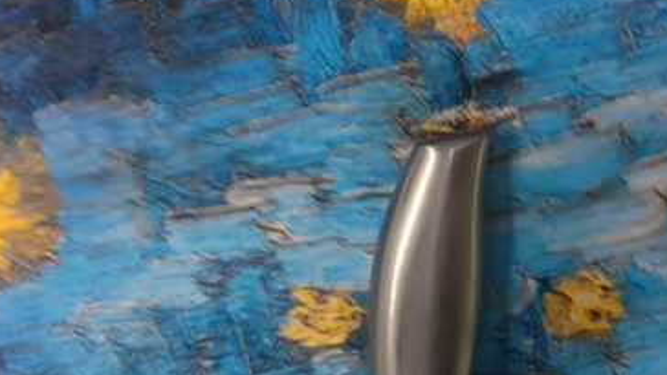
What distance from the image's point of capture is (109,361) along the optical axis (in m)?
0.27

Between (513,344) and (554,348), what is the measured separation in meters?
0.01

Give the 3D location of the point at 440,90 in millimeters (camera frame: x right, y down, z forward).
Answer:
(32, -29, 247)

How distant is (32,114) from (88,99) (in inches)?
0.70

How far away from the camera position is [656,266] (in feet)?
0.80

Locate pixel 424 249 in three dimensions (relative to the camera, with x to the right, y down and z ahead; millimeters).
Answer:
(22, 15, 202)

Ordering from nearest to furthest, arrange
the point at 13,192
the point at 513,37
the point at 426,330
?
the point at 426,330, the point at 513,37, the point at 13,192

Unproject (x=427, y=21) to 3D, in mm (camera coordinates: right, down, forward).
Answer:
(28, -50, 247)

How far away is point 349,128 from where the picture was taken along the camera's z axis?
0.25 metres

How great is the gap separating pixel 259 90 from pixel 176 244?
0.176 ft

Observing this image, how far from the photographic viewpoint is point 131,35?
0.845ft

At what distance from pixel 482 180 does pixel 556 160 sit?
2.8 centimetres

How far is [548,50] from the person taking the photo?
24.3 cm

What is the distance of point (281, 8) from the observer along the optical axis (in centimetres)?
25.2

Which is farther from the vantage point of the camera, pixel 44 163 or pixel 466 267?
pixel 44 163

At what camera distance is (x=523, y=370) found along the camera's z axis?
0.821 ft

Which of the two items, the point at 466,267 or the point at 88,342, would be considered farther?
the point at 88,342

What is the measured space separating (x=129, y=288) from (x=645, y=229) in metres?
0.16

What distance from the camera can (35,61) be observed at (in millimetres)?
262

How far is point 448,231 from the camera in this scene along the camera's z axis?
0.20 meters

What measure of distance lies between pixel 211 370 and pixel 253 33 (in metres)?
0.10

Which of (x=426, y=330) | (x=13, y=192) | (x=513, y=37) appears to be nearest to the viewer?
(x=426, y=330)
